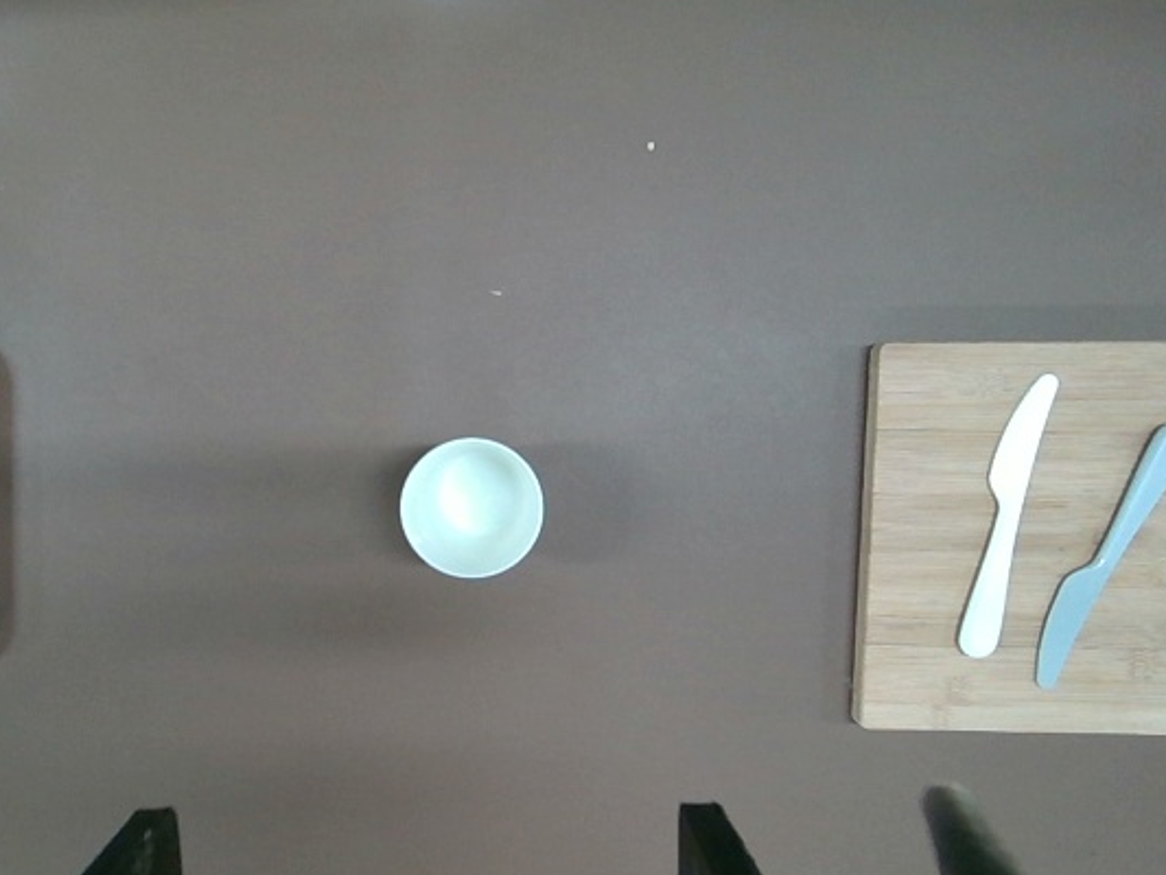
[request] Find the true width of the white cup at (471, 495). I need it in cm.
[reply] 7.7 cm
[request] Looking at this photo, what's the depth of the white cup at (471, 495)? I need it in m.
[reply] 0.495 m
